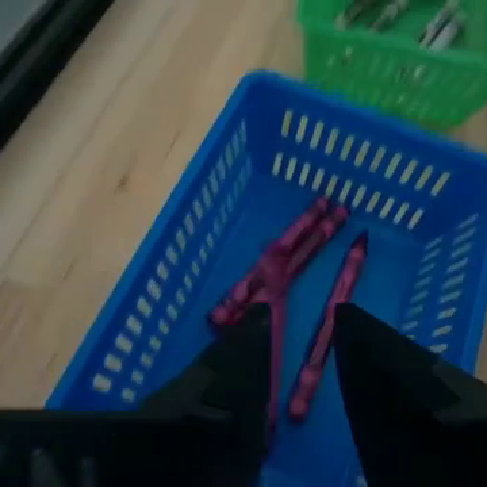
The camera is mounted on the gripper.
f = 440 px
Before grasping the green basket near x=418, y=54, what lateral and vertical alignment move is needed?
A: left 6cm; down 7cm
B: left 6cm; up 7cm
C: right 6cm; up 7cm
D: right 6cm; down 7cm
C
What forward advance puts the fingertips level with the green basket?
A: 12cm
B: 21cm
A
